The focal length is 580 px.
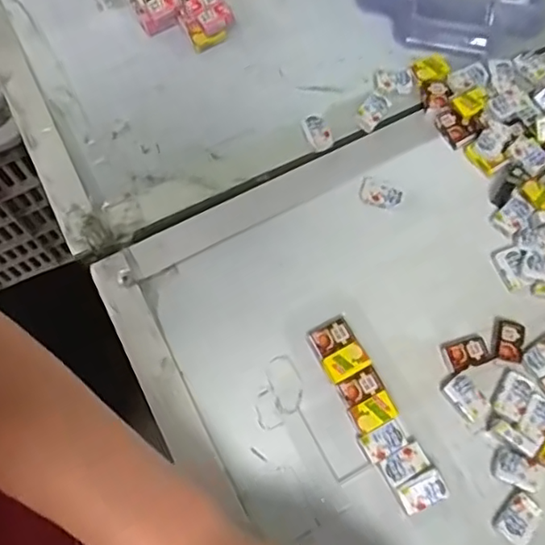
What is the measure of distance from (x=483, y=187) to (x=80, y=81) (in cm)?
30.1

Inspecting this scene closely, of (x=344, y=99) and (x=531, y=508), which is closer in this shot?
(x=531, y=508)

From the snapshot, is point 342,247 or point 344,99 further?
point 344,99

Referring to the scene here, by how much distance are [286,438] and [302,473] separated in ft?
0.071

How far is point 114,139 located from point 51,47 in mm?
94

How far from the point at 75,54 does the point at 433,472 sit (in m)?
0.383

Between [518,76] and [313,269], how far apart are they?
0.212 m

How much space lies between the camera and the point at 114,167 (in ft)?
1.353

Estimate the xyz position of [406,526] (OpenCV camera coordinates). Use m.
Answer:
(0.076, 0.143, 0.329)

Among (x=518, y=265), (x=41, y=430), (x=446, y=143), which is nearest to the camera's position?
(x=41, y=430)

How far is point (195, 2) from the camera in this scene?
440 millimetres

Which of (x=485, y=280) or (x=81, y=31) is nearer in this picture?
(x=485, y=280)

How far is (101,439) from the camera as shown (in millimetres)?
264

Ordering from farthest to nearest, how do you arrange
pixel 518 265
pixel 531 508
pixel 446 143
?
pixel 446 143 > pixel 518 265 > pixel 531 508

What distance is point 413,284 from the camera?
375 mm

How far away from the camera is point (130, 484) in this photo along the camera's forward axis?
26.3 cm

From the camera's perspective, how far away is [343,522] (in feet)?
1.087

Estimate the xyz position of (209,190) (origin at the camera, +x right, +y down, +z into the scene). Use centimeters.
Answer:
(-4.4, -5.7, 40.4)

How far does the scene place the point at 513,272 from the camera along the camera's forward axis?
37.4cm

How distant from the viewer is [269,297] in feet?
1.238

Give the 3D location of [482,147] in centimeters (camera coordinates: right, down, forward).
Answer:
(14.2, -8.4, 40.0)

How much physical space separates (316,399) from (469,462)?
3.77 inches

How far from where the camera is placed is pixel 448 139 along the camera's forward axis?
41.2cm
